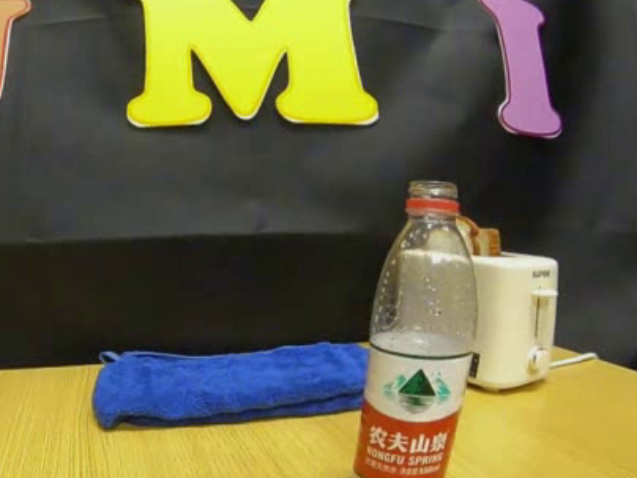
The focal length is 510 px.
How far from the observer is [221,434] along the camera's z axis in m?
0.397

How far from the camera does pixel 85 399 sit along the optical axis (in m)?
0.450

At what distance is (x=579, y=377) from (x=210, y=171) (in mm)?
569

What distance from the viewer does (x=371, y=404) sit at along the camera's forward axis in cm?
26.0

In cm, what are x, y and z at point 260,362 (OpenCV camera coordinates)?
(-6.1, 15.3, 53.7)

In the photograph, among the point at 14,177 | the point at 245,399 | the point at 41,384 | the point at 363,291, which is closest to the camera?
the point at 245,399

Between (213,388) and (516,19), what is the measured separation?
0.868 m

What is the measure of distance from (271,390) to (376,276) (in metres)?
0.300

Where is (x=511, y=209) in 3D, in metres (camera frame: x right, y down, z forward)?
(0.316, -0.065, 0.780)

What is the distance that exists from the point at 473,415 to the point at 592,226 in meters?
0.549

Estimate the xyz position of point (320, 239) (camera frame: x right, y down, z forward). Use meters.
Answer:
(0.004, 0.000, 0.670)

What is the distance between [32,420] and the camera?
0.383 metres

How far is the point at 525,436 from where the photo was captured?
40.7cm

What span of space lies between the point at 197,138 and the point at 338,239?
237mm

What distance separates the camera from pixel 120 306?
0.587m

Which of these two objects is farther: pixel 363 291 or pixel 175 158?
pixel 363 291

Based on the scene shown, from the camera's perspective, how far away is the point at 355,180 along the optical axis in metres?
0.692

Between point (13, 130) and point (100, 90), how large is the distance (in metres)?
0.130

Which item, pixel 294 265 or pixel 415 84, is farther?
pixel 415 84

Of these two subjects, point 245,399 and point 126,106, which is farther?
point 126,106

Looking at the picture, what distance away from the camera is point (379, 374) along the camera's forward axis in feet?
0.843

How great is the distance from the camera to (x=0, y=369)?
0.536 metres

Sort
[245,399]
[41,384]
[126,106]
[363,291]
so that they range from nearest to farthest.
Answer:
1. [245,399]
2. [41,384]
3. [126,106]
4. [363,291]
